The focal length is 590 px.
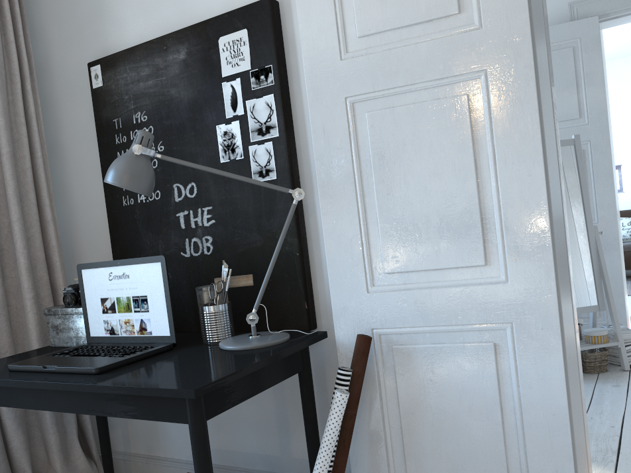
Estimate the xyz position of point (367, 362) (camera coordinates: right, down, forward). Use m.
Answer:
(0.16, 0.40, 1.83)

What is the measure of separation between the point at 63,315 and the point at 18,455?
62 centimetres

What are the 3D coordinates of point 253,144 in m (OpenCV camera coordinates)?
(-0.22, -0.33, 2.11)

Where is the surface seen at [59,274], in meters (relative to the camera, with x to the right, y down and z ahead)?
(-1.12, 0.17, 2.58)

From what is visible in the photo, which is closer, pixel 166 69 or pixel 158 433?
pixel 166 69

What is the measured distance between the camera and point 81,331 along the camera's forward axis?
2.19 meters

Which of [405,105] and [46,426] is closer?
[405,105]

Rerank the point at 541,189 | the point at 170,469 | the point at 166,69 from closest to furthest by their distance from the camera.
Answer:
the point at 541,189, the point at 166,69, the point at 170,469

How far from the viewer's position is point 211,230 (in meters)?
2.24

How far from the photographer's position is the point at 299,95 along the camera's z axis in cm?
207

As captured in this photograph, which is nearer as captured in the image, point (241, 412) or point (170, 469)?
point (241, 412)

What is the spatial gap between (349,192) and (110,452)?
155 cm

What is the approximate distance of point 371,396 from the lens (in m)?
1.84

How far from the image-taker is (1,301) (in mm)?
2368

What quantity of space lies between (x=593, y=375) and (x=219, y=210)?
104 inches

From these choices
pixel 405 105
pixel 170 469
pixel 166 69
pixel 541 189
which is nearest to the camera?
pixel 541 189

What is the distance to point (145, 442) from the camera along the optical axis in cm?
260

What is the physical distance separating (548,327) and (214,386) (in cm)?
93

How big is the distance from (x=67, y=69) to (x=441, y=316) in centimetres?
201

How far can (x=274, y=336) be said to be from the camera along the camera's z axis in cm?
186

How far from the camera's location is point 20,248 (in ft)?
7.94

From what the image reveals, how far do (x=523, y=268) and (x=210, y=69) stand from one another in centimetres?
132

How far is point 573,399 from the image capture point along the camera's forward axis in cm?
173
